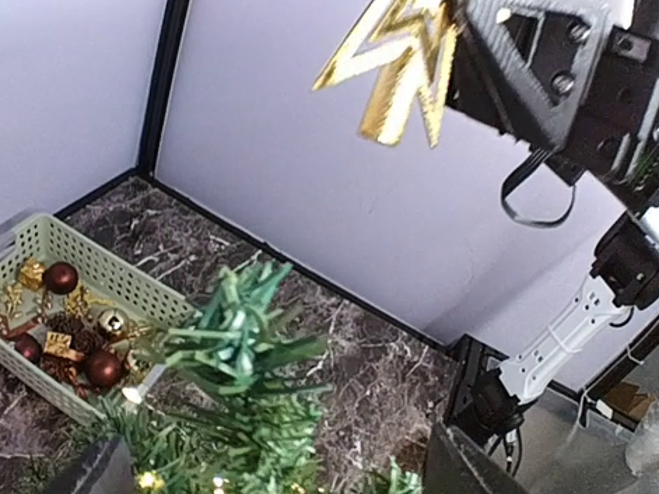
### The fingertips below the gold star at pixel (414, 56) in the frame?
yes

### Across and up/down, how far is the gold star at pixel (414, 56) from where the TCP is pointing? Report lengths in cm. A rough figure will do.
4 right; 7 up

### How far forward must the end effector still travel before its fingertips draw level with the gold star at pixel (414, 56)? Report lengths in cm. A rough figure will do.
6

